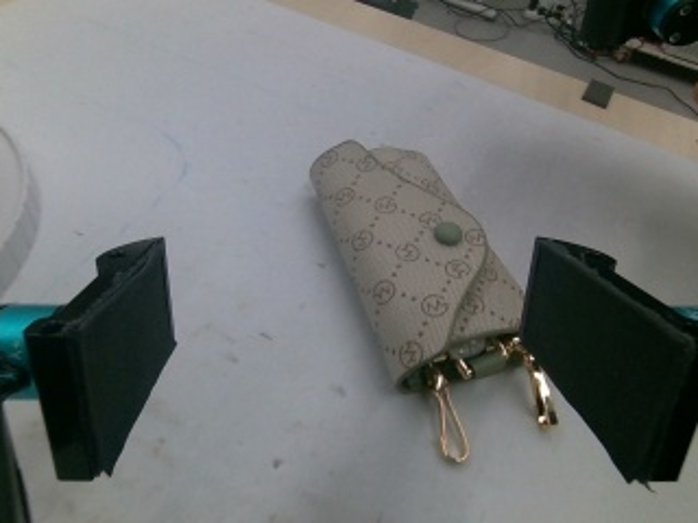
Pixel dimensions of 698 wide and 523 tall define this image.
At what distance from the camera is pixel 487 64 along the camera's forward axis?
0.389 metres

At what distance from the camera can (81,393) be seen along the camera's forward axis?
0.213ft

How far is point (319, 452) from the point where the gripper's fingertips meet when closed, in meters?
0.061

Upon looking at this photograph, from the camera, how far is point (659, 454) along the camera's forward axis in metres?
0.074

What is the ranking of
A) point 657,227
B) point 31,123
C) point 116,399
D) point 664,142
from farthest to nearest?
point 664,142
point 657,227
point 31,123
point 116,399

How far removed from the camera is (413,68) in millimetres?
351

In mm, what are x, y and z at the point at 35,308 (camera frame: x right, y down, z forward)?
(-53, 8, 75)

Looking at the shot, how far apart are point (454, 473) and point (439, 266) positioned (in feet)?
0.216

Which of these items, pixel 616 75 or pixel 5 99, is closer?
pixel 5 99

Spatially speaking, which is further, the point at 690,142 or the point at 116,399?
the point at 690,142

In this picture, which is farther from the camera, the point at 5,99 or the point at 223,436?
the point at 5,99

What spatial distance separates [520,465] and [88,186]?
203 mm

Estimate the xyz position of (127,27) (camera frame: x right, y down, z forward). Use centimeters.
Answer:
(-15.2, -16.1, 31.0)

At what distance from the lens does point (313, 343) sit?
0.562 ft

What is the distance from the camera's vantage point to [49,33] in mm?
284

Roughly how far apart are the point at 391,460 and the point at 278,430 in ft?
0.120

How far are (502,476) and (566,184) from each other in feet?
0.623

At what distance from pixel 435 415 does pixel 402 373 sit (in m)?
0.022

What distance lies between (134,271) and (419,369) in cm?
11.2

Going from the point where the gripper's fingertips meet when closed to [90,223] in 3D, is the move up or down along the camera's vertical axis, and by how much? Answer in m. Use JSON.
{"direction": "up", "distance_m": 0.023}

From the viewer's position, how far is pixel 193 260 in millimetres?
185

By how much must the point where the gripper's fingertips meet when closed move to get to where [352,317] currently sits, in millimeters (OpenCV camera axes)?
(2, 14, 69)

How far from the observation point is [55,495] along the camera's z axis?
120mm

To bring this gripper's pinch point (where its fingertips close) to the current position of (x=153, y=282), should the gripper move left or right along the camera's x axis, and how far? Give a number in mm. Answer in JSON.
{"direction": "left", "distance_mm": 37}

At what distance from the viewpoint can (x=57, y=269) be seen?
0.552ft

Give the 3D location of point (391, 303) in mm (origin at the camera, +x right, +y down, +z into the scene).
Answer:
(14, 15, 164)

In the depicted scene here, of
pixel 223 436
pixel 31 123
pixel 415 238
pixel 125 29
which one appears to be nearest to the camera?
pixel 223 436
